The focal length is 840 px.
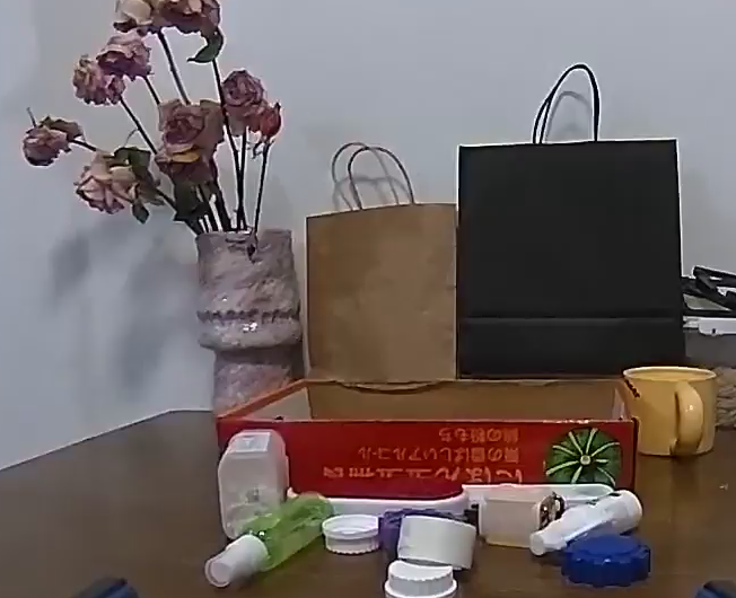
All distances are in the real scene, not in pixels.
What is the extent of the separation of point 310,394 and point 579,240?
0.341 metres

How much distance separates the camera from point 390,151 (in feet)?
3.604

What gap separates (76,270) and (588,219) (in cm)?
78.0

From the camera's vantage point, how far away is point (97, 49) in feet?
4.053

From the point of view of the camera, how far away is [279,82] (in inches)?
44.98

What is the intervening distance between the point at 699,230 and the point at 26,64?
1.060 metres

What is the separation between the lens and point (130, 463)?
2.743ft

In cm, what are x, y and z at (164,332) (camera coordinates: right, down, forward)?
(-30.0, 4.6, 121.5)

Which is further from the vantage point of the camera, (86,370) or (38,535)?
(86,370)

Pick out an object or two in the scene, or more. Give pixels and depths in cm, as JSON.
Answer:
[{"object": "white flip-top bottle", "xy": [251, 477], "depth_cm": 56.8}, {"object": "green spray bottle", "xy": [276, 538], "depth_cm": 51.3}, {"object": "shallow red cardboard box", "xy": [428, 462], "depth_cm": 62.4}, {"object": "blue ridged lid", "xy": [605, 560], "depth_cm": 45.4}, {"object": "yellow mug", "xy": [669, 407], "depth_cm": 76.1}, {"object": "small beige box", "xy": [514, 513], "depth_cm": 53.4}]

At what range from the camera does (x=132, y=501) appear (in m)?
0.691

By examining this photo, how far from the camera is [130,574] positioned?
511mm

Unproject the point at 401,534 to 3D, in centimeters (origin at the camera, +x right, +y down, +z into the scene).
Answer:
(1.9, 13.8, 48.3)

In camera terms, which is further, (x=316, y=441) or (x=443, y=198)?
(x=443, y=198)

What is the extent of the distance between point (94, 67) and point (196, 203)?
0.220 m

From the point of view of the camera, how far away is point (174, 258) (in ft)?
3.955

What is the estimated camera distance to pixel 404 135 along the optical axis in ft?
3.582
